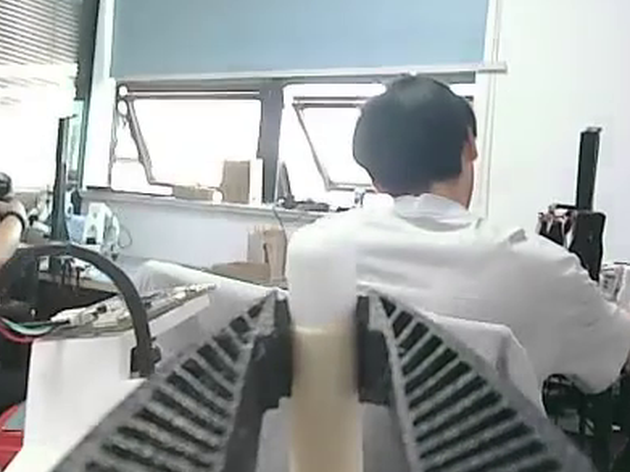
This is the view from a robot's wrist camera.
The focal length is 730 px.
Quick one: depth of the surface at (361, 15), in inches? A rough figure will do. 99
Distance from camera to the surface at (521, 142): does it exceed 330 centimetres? No.
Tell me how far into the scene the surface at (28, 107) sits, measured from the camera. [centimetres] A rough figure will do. 318
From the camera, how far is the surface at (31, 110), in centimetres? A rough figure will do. 320
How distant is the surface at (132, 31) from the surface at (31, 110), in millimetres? 542
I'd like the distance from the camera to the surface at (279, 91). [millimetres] 2750
